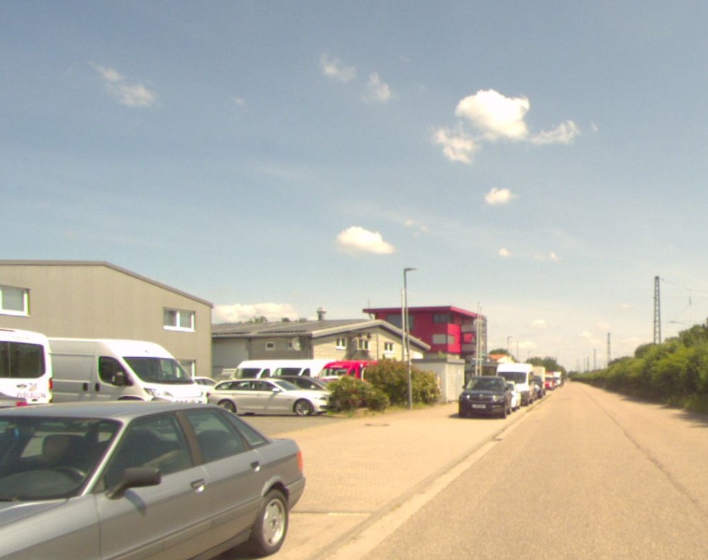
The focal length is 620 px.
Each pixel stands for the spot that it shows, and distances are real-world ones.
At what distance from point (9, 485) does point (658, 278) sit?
2263 inches

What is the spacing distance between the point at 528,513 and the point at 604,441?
28.1 ft

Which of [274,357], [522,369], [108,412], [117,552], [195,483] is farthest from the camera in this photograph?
[274,357]

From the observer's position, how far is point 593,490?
816cm

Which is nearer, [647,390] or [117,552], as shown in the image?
[117,552]

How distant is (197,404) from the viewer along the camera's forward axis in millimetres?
18922

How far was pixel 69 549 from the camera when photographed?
12.5 ft

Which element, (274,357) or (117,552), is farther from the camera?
(274,357)

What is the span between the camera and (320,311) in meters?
60.9

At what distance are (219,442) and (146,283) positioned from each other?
37005 millimetres

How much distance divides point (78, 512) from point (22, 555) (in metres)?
0.45

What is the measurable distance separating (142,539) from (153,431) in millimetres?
957

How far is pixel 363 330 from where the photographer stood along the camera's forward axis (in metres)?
55.0

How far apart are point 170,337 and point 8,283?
9051 millimetres

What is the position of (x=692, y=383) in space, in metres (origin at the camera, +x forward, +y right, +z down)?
(25.33, 15.34, 4.45)

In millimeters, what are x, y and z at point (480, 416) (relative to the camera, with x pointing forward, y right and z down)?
(25141, 5169, 5528)

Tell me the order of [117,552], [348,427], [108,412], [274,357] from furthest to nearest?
[274,357]
[348,427]
[108,412]
[117,552]

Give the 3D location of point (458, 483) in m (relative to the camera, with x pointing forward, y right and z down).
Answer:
(9.80, 1.65, 3.26)

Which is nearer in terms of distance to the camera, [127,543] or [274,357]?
[127,543]

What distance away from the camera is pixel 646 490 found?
25.8 feet

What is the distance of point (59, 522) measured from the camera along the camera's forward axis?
4085 mm

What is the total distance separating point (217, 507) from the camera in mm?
5025

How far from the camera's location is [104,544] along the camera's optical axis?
4.02 metres
